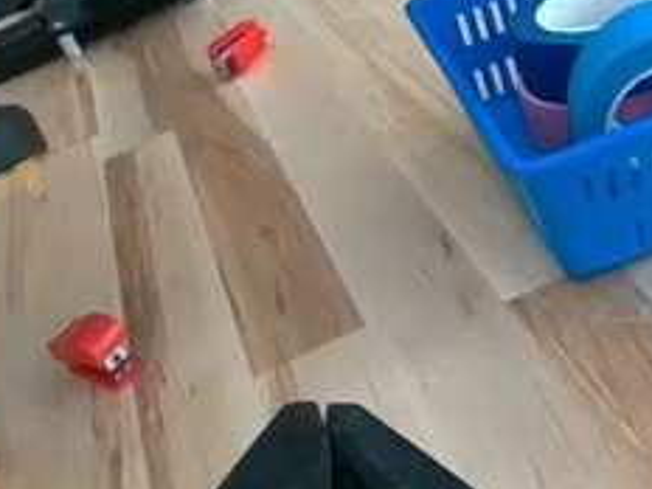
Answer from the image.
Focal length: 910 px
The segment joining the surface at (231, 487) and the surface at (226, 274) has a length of 301 mm.
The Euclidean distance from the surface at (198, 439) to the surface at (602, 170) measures 155 mm.
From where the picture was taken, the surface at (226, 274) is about 378 mm away.
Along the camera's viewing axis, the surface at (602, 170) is 270 mm out.
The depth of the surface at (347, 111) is 460 mm.
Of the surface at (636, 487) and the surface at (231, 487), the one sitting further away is the surface at (636, 487).
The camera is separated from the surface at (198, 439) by 304 mm.
